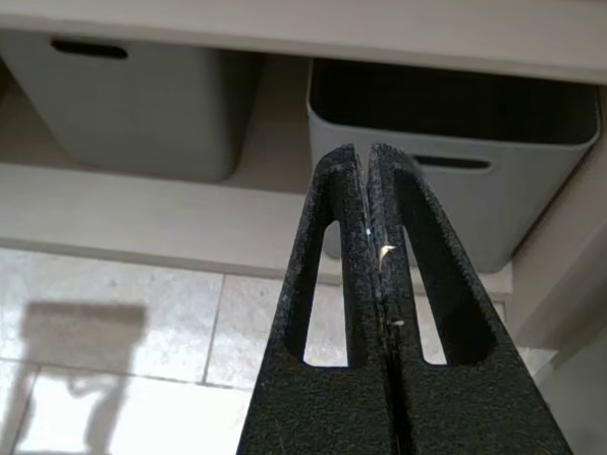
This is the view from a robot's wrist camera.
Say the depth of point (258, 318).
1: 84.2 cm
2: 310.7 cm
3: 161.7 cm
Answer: 1: 84.2 cm
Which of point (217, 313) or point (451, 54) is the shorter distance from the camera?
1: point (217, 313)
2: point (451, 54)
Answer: 2: point (451, 54)
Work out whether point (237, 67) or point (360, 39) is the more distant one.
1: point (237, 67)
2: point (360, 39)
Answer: 1: point (237, 67)
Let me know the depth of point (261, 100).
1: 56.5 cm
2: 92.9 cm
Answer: 2: 92.9 cm
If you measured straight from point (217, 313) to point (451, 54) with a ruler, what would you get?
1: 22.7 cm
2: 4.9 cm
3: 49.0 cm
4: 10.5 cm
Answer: 3: 49.0 cm
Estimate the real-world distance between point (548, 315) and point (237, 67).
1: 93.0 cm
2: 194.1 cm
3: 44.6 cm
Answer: 3: 44.6 cm
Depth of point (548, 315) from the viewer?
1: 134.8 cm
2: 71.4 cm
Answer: 2: 71.4 cm
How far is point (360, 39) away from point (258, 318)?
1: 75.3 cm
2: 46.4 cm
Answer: 2: 46.4 cm
